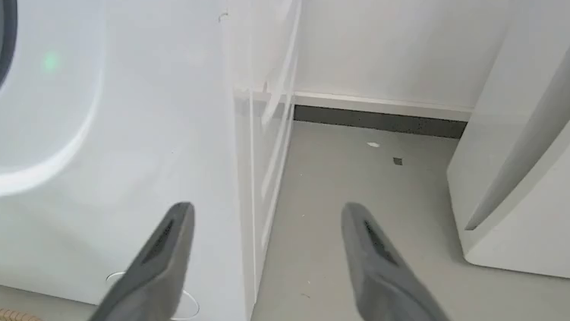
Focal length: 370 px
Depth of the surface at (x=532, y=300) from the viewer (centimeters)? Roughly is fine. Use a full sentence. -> The surface at (x=532, y=300) appears at a camera distance of 54 centimeters.
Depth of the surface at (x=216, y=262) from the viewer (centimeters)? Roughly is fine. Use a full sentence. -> The surface at (x=216, y=262) appears at a camera distance of 35 centimeters.
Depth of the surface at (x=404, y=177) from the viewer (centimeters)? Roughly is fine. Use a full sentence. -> The surface at (x=404, y=177) appears at a camera distance of 74 centimeters.
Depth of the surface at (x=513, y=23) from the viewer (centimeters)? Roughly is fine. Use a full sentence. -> The surface at (x=513, y=23) appears at a camera distance of 51 centimeters.
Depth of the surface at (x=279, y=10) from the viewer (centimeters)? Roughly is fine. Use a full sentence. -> The surface at (x=279, y=10) appears at a camera distance of 41 centimeters.
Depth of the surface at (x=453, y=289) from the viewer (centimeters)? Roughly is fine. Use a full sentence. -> The surface at (x=453, y=289) appears at a camera distance of 55 centimeters.
